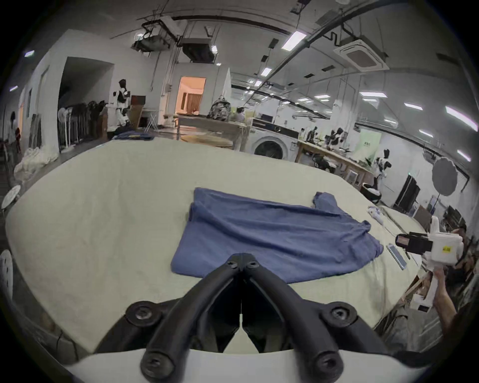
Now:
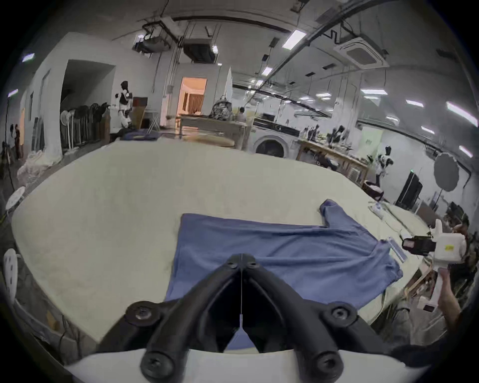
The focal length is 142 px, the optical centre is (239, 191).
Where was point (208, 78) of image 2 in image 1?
[207, 78]
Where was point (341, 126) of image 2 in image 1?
[340, 128]
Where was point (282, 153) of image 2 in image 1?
[281, 154]
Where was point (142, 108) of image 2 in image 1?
[139, 107]
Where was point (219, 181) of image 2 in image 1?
[219, 183]
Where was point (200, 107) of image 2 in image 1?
[198, 107]
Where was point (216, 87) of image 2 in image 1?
[215, 87]
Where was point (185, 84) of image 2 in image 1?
[183, 83]
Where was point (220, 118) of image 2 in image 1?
[219, 118]
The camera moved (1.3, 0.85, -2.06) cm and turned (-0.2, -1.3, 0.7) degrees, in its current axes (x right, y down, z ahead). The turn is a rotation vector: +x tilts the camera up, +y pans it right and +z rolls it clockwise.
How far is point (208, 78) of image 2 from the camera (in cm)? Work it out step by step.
Same point in image 1: (207, 78)
Lens distortion: too large to triangulate
Depth by eye ≈ 475.9 cm
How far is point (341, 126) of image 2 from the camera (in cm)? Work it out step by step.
Same point in image 1: (340, 128)
Lens distortion: too large to triangulate
Depth by eye ≈ 343.9 cm
